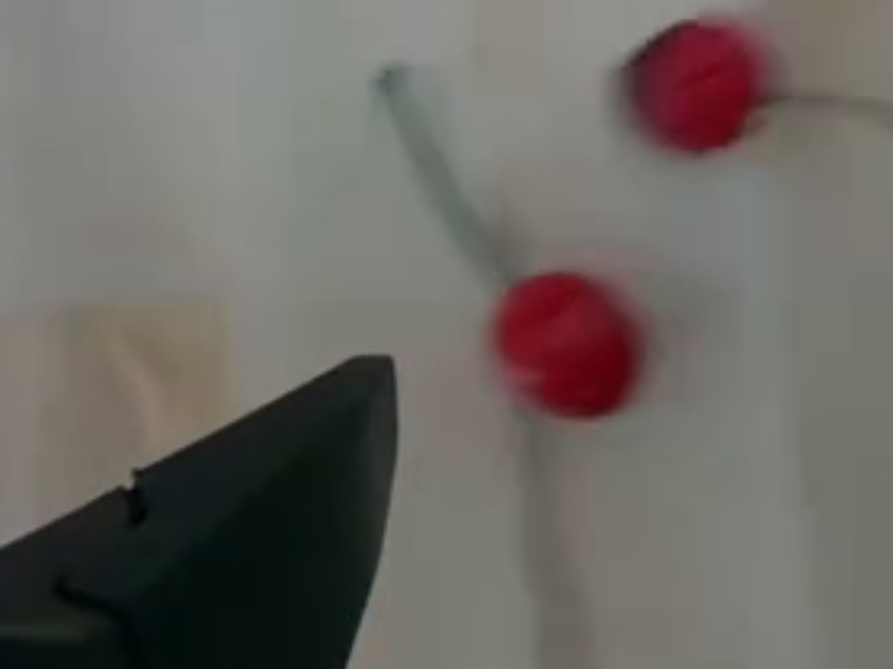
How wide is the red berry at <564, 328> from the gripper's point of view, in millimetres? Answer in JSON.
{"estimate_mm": 22}
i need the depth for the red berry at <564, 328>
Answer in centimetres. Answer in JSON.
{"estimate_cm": 15.4}
